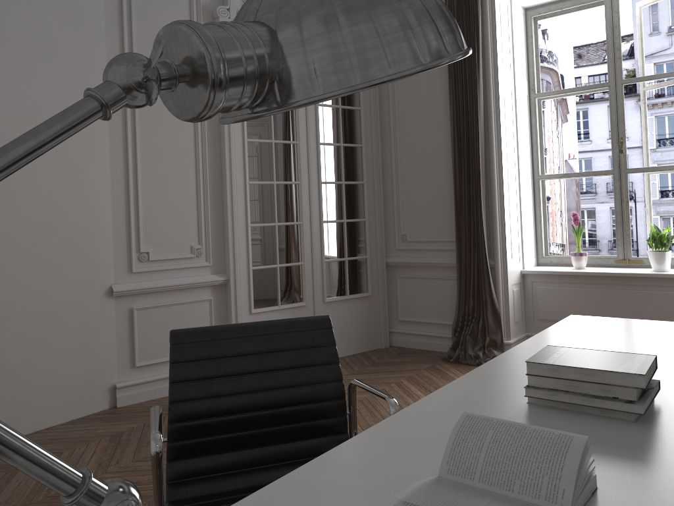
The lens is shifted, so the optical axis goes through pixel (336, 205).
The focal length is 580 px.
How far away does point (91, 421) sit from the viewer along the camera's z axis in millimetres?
3630

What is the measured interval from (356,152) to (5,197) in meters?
2.80

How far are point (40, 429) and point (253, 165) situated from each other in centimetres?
227

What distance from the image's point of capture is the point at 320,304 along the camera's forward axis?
16.1ft

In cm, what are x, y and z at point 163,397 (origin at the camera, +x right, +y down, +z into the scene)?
(-121, 134, 407)

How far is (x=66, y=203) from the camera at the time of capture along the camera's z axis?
12.2 feet

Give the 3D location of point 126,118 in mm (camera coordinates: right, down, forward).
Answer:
(-1455, -605, 4027)

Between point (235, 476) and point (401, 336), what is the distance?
3.85m

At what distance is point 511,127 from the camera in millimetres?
4911

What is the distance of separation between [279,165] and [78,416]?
227cm

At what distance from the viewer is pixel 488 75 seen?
4.74 metres

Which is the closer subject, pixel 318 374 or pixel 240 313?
pixel 318 374

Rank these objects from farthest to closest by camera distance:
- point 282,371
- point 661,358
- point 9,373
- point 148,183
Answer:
point 148,183, point 9,373, point 661,358, point 282,371

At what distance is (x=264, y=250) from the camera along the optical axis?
181 inches

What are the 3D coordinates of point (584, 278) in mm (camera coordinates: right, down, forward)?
(2000, 586, 4695)

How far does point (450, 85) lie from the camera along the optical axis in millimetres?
4915

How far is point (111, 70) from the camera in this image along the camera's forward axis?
351mm

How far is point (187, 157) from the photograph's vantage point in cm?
429

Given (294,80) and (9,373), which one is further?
(9,373)

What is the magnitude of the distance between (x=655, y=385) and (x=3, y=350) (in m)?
3.38

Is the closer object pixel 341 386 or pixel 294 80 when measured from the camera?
pixel 294 80

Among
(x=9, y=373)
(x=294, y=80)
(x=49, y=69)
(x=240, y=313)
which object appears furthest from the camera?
(x=240, y=313)

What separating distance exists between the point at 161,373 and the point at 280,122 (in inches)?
83.2
